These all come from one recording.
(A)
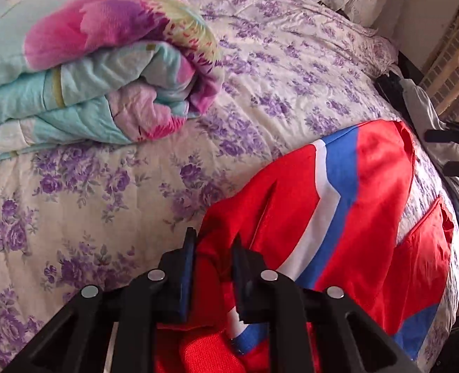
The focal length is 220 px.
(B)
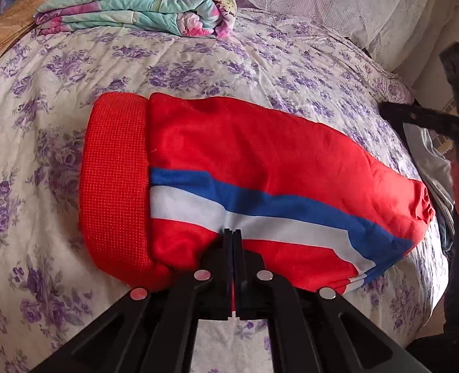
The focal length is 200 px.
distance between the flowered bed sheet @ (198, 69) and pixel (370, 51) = 34.0 in
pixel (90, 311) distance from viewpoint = 2.8 in
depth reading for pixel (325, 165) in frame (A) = 8.7 in
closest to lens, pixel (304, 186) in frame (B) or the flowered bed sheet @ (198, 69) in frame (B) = Pixel (304, 186) in frame (B)
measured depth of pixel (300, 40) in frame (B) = 19.7 in
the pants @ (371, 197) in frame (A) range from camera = 9.0 in
